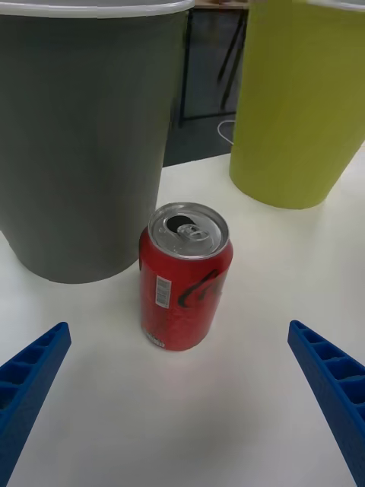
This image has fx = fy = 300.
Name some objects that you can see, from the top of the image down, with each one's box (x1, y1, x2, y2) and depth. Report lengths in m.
- gray plastic bin: [0, 0, 193, 283]; 0.165 m
- yellow-green plastic bin: [230, 0, 365, 208]; 0.331 m
- red soda can: [140, 203, 233, 351]; 0.185 m

